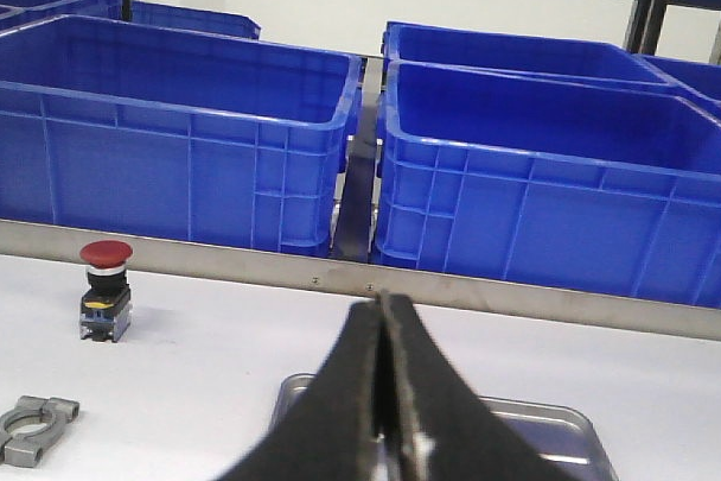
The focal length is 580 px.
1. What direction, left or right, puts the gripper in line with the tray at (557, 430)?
right
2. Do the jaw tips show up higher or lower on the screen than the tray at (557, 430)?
higher
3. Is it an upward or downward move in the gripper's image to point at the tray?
down
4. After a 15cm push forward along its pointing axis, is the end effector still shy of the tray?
yep
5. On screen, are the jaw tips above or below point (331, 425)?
above
